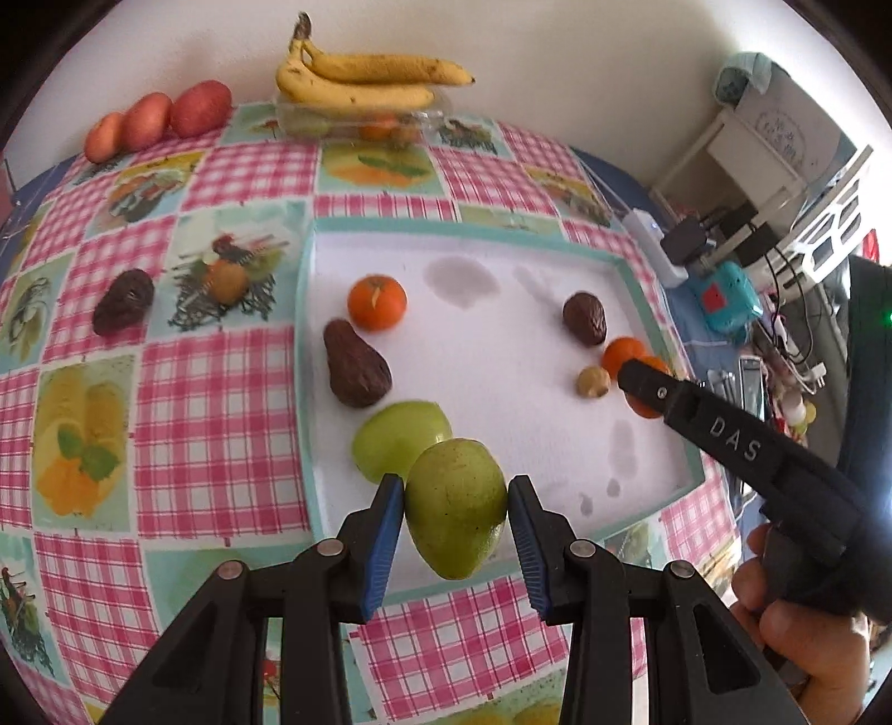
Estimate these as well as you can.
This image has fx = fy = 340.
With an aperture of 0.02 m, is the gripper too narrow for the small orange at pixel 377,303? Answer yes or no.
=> yes
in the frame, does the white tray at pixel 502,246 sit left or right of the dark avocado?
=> right
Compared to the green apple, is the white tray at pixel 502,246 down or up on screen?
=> up
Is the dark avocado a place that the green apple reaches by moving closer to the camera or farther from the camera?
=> farther
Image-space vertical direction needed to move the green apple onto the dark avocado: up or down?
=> up
